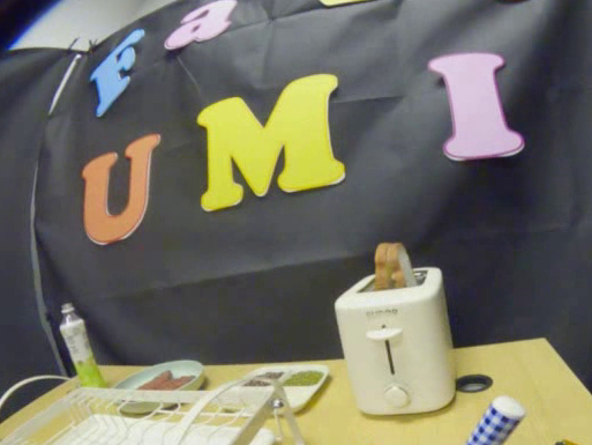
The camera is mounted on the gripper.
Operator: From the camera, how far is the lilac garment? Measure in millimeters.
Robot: There isn't a lilac garment in this view.
Operator: the white toaster further from lens than the point at (437, 45)
True or false?
Robot: False
